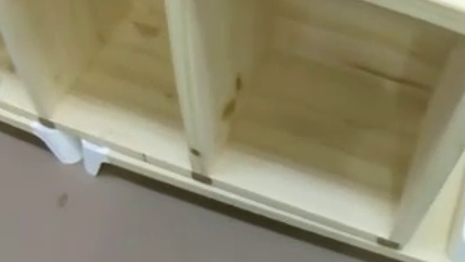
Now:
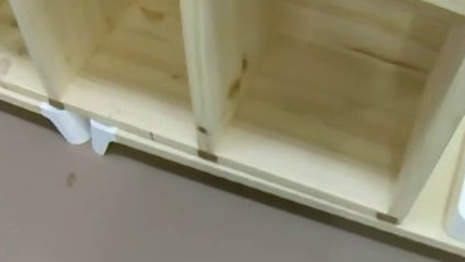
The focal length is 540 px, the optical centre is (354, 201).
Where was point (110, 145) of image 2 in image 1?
[102, 165]
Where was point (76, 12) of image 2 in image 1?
[66, 28]
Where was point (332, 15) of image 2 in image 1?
[331, 31]
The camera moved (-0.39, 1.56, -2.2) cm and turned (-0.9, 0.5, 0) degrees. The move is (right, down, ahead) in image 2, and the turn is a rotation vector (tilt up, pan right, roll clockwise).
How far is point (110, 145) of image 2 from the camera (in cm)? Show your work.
Match in image 1: (102, 165)
Lens distortion: too large to triangulate
Depth ≈ 57.5 cm
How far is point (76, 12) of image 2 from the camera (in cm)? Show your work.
Match in image 1: (66, 28)
Lens distortion: too large to triangulate
Depth ≈ 48.3 cm
